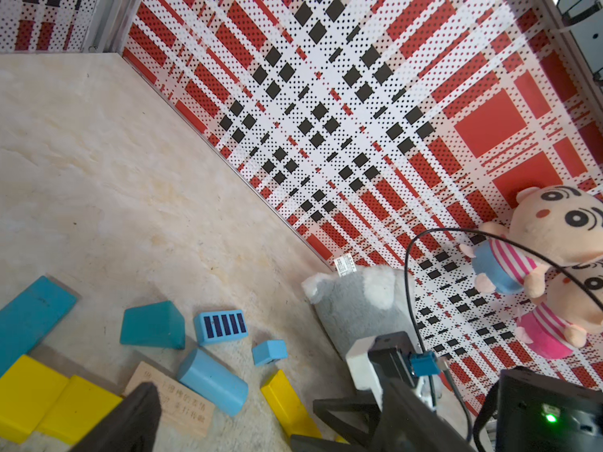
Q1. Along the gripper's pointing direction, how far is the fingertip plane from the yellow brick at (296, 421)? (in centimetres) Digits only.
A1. 11.5

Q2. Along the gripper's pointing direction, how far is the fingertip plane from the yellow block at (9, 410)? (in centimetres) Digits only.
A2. 3.0

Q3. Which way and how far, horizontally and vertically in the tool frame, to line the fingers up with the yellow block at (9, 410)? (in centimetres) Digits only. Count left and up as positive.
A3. [+13.9, -5.4]

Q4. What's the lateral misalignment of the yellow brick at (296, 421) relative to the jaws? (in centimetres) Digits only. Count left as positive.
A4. -2.8

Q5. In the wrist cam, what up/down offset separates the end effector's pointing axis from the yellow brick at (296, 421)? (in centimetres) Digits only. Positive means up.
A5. -20.2

